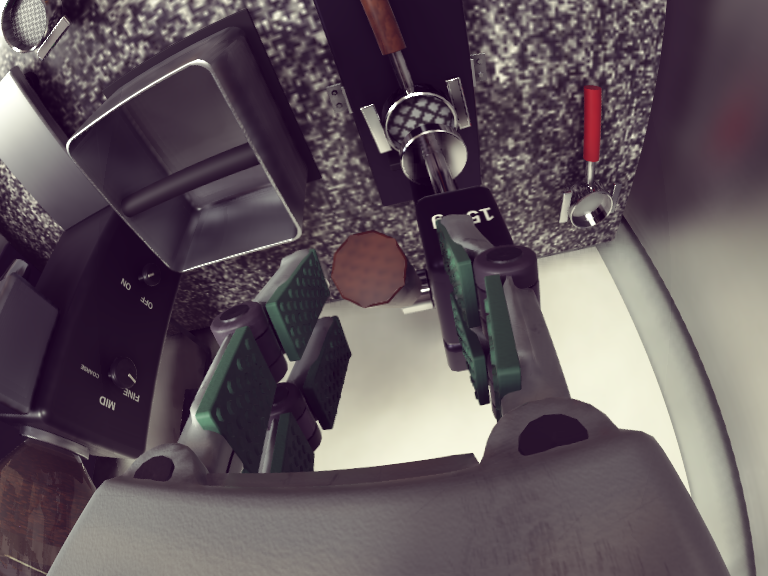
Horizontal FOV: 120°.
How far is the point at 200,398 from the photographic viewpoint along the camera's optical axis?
0.06m

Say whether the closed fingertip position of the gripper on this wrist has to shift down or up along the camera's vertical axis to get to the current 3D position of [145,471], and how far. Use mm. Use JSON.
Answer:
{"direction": "down", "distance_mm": 19}

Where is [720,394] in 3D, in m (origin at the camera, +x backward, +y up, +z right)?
(-0.346, -0.151, 0.476)

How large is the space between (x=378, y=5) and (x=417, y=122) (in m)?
0.12

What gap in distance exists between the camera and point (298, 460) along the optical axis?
0.09 metres

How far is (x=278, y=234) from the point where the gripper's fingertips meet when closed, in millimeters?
265

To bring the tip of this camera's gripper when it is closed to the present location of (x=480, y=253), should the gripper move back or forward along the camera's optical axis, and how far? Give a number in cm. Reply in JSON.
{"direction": "back", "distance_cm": 3.9}

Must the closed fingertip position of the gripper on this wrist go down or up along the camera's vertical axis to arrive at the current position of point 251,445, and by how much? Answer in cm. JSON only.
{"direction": "down", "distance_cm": 2.4}

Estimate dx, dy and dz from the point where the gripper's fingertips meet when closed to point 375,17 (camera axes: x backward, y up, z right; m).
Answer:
(-0.111, 0.228, -0.009)

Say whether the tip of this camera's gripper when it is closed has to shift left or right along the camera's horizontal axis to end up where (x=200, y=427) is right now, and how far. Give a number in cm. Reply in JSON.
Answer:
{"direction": "left", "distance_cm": 3.6}

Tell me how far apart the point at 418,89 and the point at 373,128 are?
55mm

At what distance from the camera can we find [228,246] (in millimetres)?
372

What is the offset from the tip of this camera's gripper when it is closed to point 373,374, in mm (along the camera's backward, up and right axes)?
(-413, -122, -18)

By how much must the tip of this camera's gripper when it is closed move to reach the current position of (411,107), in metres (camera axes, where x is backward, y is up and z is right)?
(-0.172, 0.171, 0.023)

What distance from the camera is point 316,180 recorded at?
0.43m

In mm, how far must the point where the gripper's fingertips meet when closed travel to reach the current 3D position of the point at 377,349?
445

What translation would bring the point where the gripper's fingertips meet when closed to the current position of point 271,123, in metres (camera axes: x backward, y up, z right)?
(-0.179, 0.163, -0.107)

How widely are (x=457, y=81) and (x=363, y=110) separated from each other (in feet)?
0.28

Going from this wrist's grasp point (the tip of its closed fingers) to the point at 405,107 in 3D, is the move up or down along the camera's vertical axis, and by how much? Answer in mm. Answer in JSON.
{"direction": "up", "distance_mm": 171}

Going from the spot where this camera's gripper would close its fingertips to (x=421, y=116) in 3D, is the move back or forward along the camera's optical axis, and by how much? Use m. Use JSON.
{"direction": "forward", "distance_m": 0.180}
